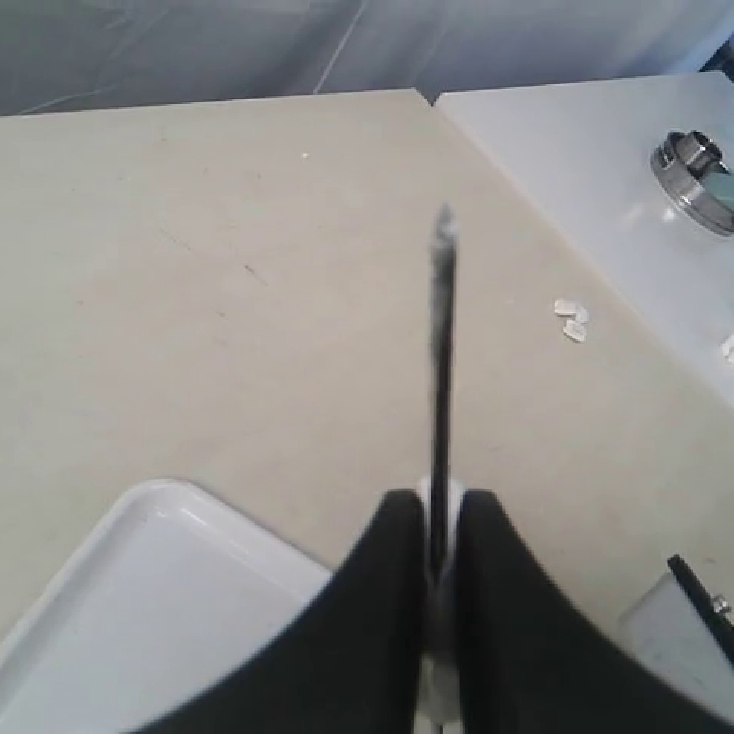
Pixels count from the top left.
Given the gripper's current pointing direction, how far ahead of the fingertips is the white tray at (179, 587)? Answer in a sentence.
The white tray lies ahead of the gripper tips, along the gripper axis, by 9.6 inches.
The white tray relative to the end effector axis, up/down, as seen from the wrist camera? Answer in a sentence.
To line the gripper up with the white tray in its own frame, it must move 8.2 inches down.
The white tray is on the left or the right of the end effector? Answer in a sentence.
Aligning the TCP with the white tray requires a shift to the left.
